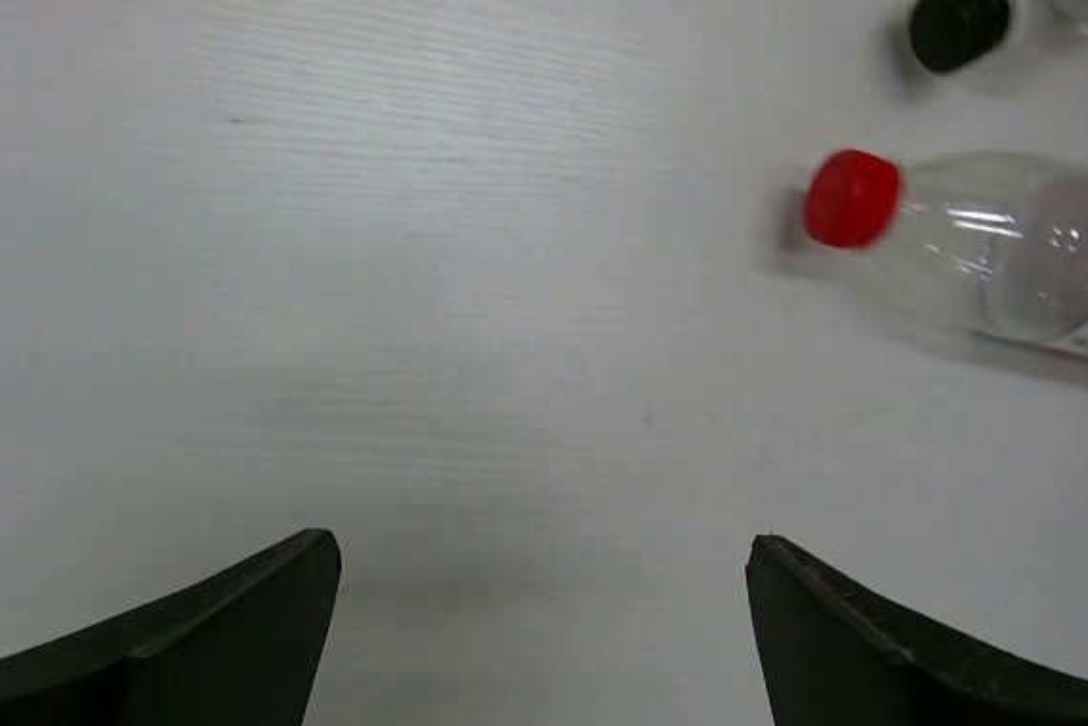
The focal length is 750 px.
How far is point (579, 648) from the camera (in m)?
0.298
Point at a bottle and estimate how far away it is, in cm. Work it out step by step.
Position in the image: (1010, 247)
Edge pixels: (987, 334), (1024, 154)
Size in pixels = sqrt((1024 - 987)^2 + (334 - 154)^2) = 184 px
Actual size: about 7.2 cm
Distance from the camera = focal length * actual size / size in pixels = 750 * 7.2 / 184 = 29.3 cm
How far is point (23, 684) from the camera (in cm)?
7.2
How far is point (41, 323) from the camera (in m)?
0.231
